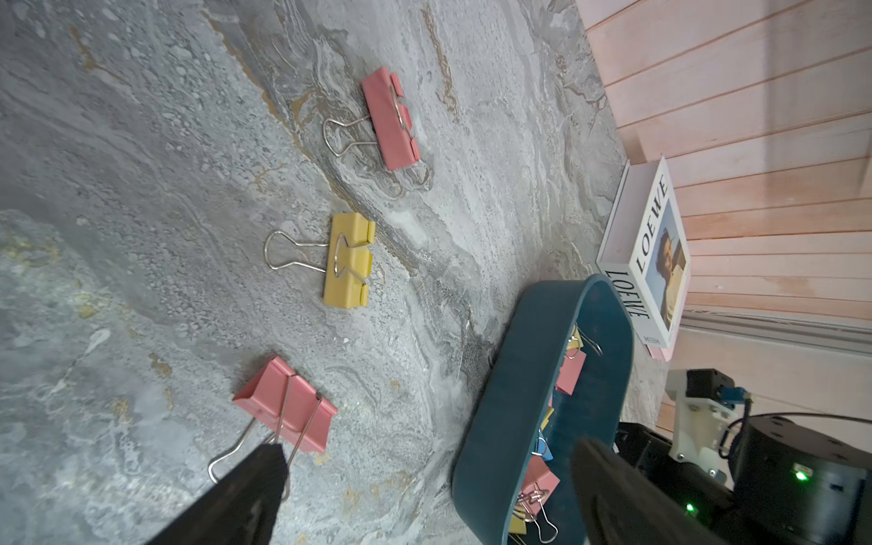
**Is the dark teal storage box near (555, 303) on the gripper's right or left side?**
right

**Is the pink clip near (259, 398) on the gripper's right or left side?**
left

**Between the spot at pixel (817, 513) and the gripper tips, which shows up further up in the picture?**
the gripper tips

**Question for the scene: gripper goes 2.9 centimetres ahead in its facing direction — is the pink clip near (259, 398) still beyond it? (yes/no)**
yes

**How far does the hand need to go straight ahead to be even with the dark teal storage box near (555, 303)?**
about 15.7 centimetres

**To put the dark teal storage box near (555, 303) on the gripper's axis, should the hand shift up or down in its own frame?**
down

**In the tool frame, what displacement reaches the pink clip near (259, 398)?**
8.0 centimetres to the left, 2.5 centimetres down and 4.4 centimetres forward

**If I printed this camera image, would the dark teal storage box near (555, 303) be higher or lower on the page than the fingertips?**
higher

